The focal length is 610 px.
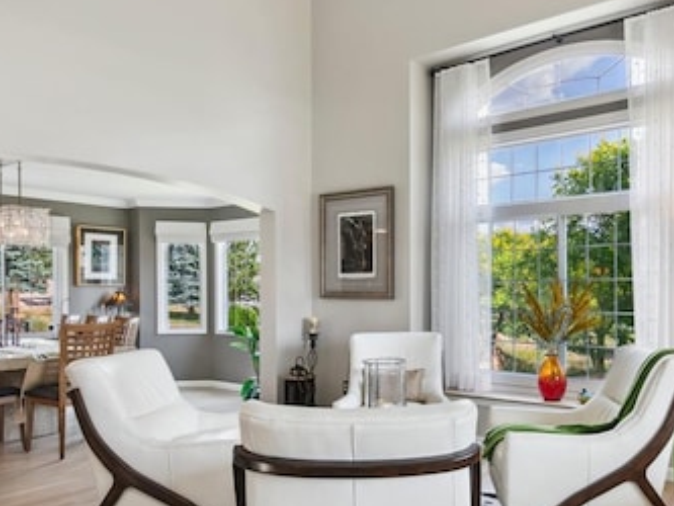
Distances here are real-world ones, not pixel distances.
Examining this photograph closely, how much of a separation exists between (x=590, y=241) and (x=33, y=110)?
373 cm

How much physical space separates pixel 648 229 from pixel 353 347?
7.29ft

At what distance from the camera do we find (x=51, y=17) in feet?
13.9

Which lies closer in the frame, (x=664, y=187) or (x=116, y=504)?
(x=116, y=504)

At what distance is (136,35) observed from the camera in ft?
15.2

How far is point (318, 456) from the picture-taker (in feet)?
5.35

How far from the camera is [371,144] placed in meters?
5.24

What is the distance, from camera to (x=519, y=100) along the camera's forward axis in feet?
15.6

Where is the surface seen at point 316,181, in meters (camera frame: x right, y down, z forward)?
(-0.15, -0.63, 5.63)

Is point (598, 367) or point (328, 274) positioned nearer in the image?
point (598, 367)

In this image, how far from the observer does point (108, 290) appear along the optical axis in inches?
334

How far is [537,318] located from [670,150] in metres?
1.43

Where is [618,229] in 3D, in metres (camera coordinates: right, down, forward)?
(2.00, -0.17, 4.11)

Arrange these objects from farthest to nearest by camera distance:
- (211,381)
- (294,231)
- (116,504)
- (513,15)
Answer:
(211,381)
(294,231)
(513,15)
(116,504)

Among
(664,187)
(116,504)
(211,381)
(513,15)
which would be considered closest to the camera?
(116,504)

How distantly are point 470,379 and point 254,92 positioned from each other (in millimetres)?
2913

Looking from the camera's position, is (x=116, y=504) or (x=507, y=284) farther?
(x=507, y=284)

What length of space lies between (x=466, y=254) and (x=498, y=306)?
0.50m

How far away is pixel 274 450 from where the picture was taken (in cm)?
167

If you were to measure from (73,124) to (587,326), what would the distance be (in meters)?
3.64

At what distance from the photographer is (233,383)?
316 inches

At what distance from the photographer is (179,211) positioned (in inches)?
336

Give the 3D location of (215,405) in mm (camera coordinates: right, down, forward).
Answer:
(-1316, 1729, 6989)
